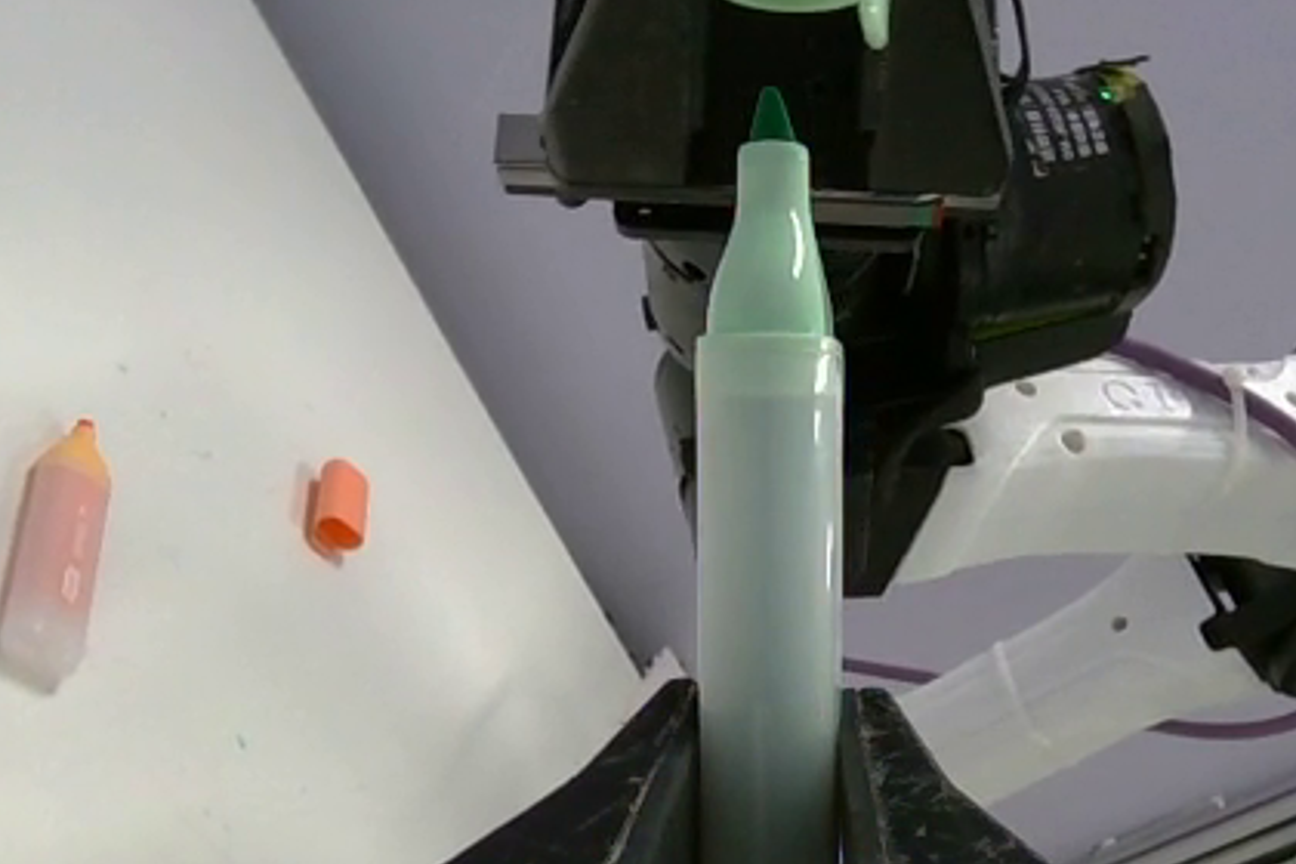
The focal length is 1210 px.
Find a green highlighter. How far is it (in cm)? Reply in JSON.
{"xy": [769, 356], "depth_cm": 11.7}
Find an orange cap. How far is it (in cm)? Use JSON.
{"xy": [337, 516], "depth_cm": 52.1}
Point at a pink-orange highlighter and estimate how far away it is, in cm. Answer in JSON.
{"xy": [57, 553], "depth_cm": 37.1}
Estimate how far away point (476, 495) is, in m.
0.70
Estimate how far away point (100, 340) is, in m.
0.45
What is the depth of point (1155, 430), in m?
0.37
